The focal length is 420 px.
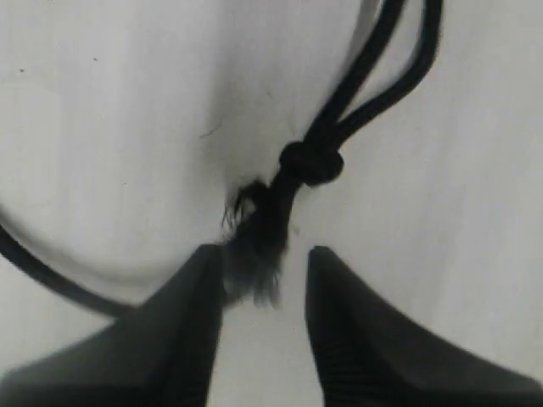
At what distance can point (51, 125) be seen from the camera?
0.167 meters

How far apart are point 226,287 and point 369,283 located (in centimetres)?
6.6

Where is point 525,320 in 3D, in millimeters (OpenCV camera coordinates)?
(124, 66, 204)

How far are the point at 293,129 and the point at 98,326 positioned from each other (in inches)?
4.93

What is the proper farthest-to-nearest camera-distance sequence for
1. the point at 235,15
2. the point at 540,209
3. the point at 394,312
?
the point at 540,209 → the point at 235,15 → the point at 394,312

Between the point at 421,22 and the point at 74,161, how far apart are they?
149mm

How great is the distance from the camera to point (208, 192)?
178 millimetres

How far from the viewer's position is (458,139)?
179 millimetres

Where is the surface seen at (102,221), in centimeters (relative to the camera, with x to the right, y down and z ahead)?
(-7.1, 1.6, 17.8)

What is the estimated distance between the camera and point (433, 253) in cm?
19.2

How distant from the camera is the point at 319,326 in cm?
10.2

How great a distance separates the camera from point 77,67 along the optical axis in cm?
16.2

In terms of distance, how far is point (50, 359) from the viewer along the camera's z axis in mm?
61

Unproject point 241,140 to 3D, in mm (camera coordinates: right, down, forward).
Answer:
(-12, -18, 173)

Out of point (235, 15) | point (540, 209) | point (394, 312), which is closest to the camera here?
point (394, 312)

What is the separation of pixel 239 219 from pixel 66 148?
0.076 m

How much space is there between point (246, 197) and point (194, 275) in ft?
0.279

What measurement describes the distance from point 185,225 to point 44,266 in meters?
0.062

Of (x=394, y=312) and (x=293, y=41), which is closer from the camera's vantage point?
(x=394, y=312)

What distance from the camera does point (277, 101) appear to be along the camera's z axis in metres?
0.170

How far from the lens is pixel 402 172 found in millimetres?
181

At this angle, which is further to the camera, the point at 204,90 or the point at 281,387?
the point at 281,387
